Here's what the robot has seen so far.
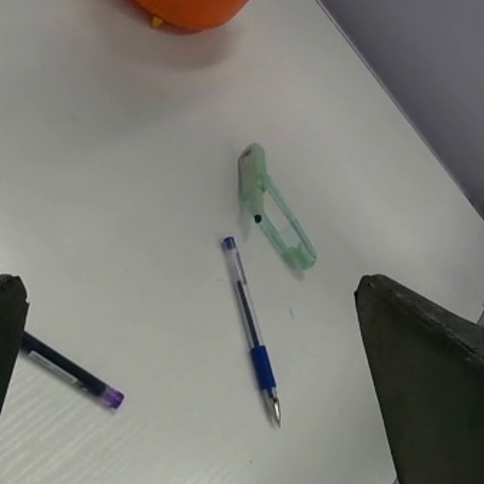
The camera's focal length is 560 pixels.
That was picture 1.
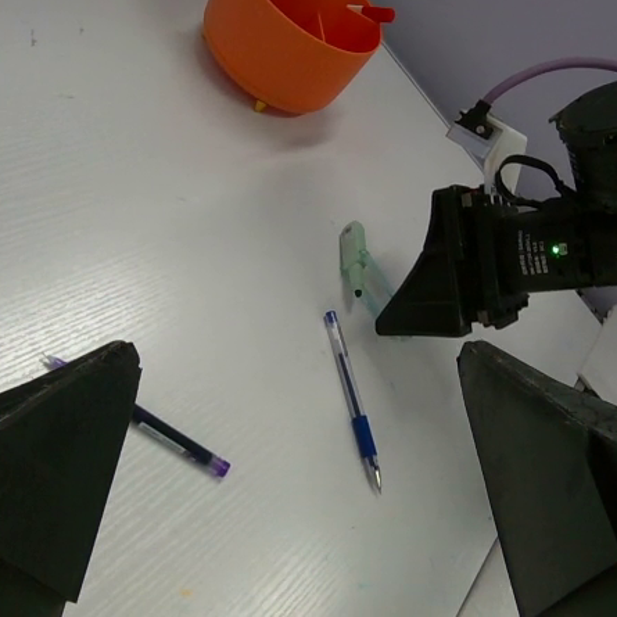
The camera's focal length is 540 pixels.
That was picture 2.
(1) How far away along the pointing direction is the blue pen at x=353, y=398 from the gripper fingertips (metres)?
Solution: 0.107 meters
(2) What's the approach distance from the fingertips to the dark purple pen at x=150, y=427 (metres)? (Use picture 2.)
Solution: 0.051 meters
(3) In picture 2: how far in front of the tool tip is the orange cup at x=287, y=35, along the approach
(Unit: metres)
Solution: 0.349 meters
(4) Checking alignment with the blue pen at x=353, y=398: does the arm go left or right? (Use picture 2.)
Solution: right
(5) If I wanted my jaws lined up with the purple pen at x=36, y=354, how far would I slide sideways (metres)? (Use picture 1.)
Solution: 0.088 meters left
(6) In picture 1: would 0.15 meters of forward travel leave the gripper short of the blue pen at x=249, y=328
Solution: no
